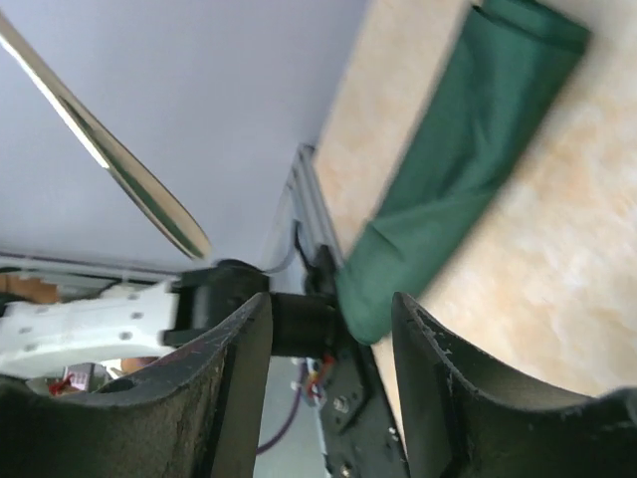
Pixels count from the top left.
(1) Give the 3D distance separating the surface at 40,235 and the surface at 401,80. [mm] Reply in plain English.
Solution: approx 597 mm
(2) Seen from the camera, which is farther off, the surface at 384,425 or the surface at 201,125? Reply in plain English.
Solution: The surface at 201,125, I'd say.
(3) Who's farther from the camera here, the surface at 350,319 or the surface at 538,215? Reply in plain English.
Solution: The surface at 350,319 is further.
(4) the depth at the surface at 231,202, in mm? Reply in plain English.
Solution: That's 705 mm.
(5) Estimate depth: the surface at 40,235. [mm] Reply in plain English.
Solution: 679 mm from the camera.
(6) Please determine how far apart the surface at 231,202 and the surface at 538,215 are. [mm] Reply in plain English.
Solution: About 552 mm.
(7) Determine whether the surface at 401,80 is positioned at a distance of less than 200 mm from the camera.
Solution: nope
